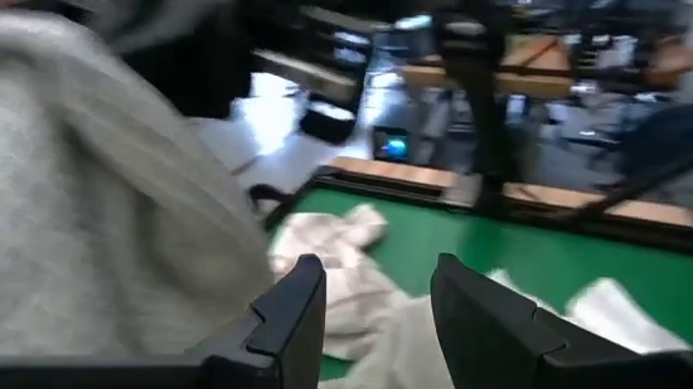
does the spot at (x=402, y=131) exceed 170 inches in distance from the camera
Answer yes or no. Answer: no
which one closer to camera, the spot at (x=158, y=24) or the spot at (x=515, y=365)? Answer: spot at (x=515, y=365)
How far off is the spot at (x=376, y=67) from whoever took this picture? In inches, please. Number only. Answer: 7.5
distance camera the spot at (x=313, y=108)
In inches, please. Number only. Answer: 7.9
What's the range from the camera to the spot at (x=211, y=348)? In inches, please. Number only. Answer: 2.4
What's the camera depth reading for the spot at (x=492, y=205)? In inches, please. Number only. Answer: 31.4
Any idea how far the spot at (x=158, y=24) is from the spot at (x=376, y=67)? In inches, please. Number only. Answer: 3.7
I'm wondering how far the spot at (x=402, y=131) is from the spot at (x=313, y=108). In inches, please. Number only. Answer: 98.4
